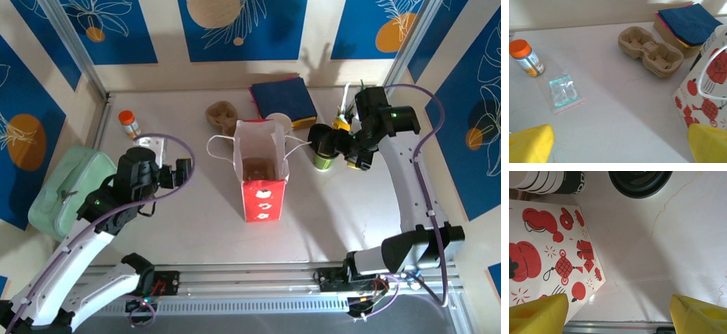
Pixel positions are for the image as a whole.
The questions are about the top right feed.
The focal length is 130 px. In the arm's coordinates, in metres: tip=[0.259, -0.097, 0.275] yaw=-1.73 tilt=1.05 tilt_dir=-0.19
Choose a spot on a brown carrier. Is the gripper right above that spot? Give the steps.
Brown carrier: at (650, 51)
Spot straight below the gripper: (614, 159)
Error right in the picture: about 0.105 m
Error up in the picture: about 0.281 m
Picture right, in the arm's axes = (cos(yaw), sin(yaw)) = (cos(-1.73), sin(-1.73)) = (-0.159, -0.987)
Picture up, in the arm's axes = (-sin(yaw), cos(yaw)) = (0.987, -0.159)
Move = error right * picture right + error up * picture up = 0.105 * (-0.159, -0.987) + 0.281 * (0.987, -0.159) = (0.261, -0.148) m
Target = tip + move = (0.259, -0.097) + (0.261, -0.148) = (0.520, -0.245) m
Length of the move = sqrt(0.261^2 + (-0.148)^2) = 0.300 m
Lined up (within 0.02 m)? 0.300 >= 0.02, so no
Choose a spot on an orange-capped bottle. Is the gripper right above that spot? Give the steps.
Orange-capped bottle: at (526, 57)
Spot straight below the gripper: (614, 159)
Error right in the picture: about -0.241 m
Error up in the picture: about 0.228 m
Picture right, in the arm's axes = (cos(yaw), sin(yaw)) = (cos(-1.73), sin(-1.73)) = (-0.159, -0.987)
Picture up, in the arm's axes = (-sin(yaw), cos(yaw)) = (0.987, -0.159)
Move = error right * picture right + error up * picture up = -0.241 * (-0.159, -0.987) + 0.228 * (0.987, -0.159) = (0.263, 0.202) m
Target = tip + move = (0.259, -0.097) + (0.263, 0.202) = (0.522, 0.105) m
Length of the move = sqrt(0.263^2 + 0.202^2) = 0.332 m
Lined up (within 0.02 m)? 0.332 >= 0.02, so no
